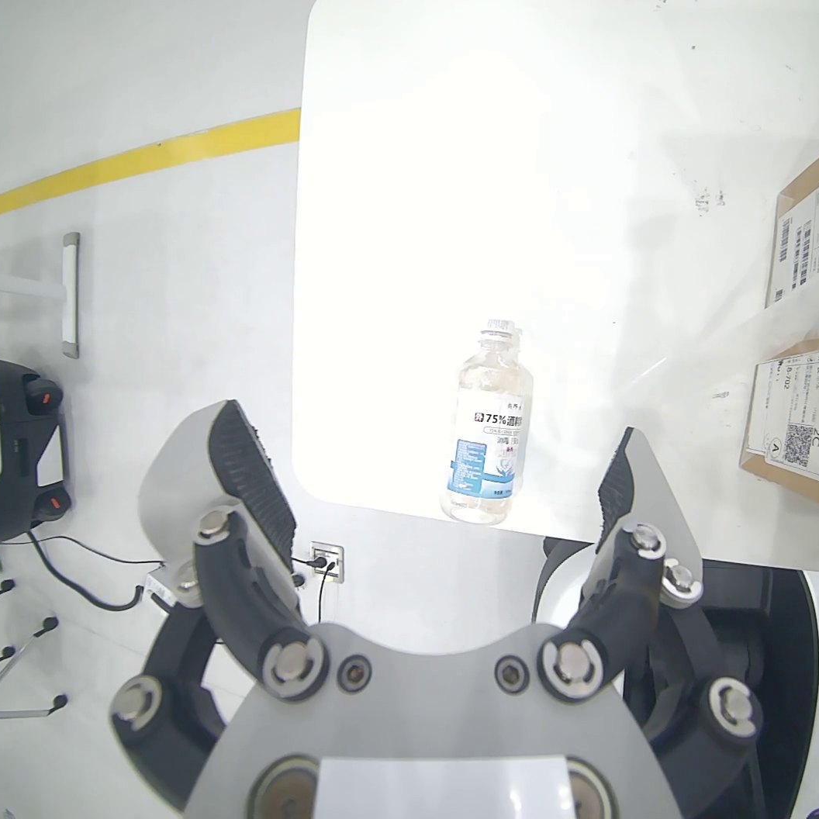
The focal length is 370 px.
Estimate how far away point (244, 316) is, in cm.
114.4
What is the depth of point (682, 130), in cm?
30.5
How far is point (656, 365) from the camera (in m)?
0.328
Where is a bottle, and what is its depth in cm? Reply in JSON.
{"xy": [493, 382], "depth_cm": 31.2}
